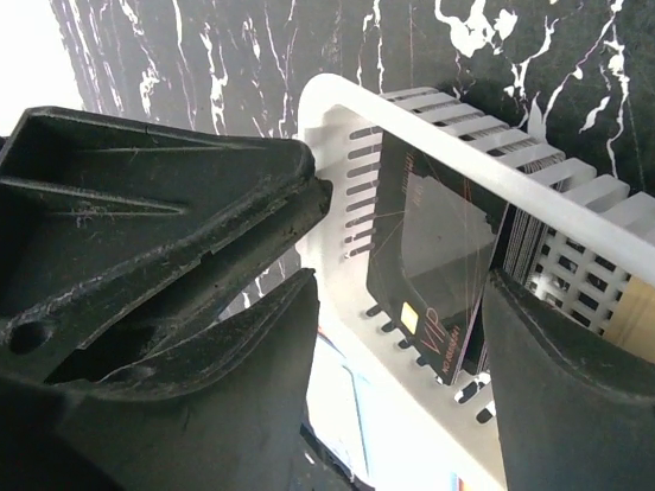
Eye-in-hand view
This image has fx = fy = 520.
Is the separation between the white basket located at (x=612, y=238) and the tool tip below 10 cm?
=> Yes.
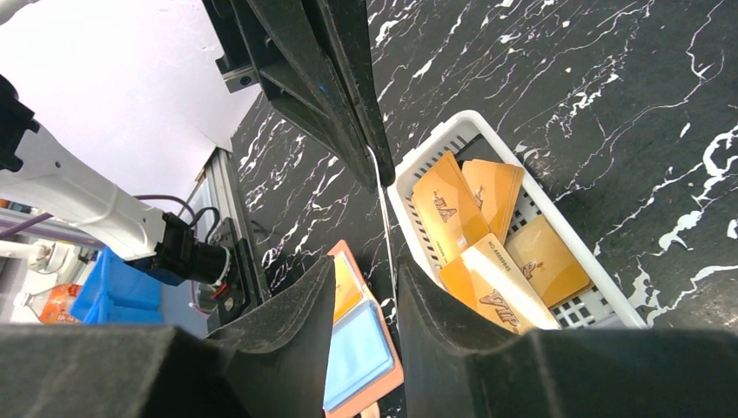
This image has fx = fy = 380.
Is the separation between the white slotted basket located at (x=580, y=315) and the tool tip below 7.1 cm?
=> No.
